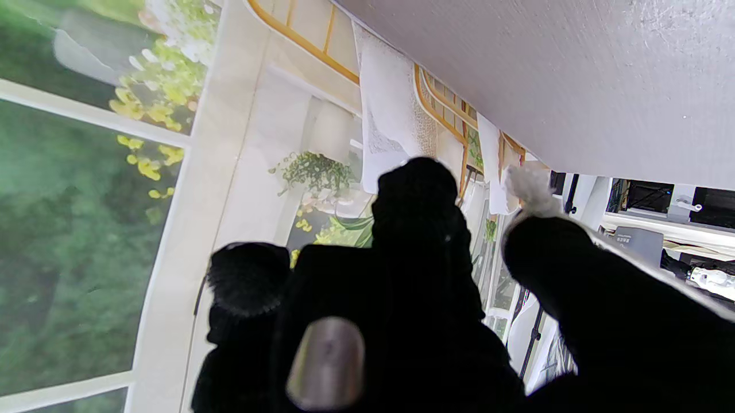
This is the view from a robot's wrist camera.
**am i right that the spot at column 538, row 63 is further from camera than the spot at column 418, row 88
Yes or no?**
no

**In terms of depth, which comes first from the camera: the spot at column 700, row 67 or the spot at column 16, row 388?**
the spot at column 16, row 388

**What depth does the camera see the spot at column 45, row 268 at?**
approximately 22.3 cm

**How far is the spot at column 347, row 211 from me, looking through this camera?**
approximately 45.0 cm

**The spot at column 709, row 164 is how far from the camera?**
approximately 54.6 cm

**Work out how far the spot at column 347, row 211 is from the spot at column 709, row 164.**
approximately 64.7 cm

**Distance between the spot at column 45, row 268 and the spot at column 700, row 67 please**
approximately 60.4 cm

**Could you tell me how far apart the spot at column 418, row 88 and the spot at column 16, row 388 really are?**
approximately 54.8 cm

